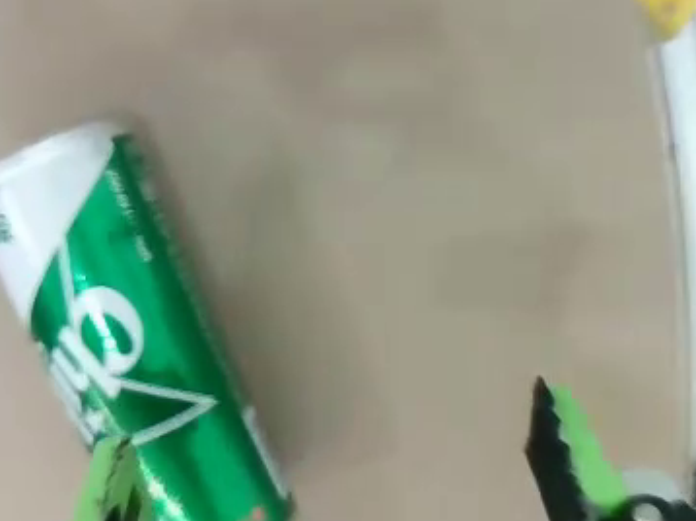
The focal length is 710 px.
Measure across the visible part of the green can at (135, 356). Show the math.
Actual span: about 4.6 cm
Endpoints: (58, 390), (208, 325)
Span in the image = sqrt((208 - 58)^2 + (390 - 325)^2) = 163 px
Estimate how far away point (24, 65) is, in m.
0.22
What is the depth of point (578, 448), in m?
0.11
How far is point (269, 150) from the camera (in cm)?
22.4
